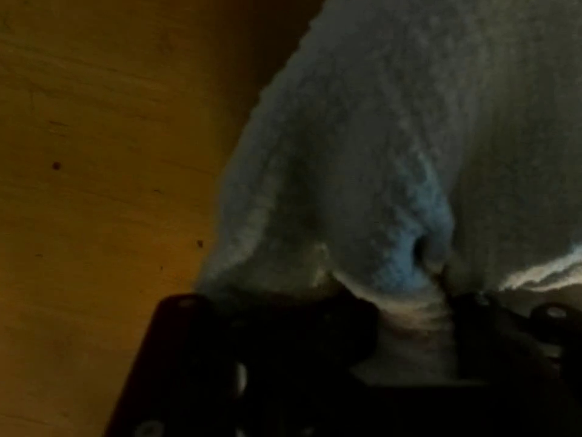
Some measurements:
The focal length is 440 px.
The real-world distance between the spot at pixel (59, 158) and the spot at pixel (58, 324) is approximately 10.2 cm.
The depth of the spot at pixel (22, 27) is 25.0 cm.
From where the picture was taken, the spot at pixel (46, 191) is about 26.6 cm away.
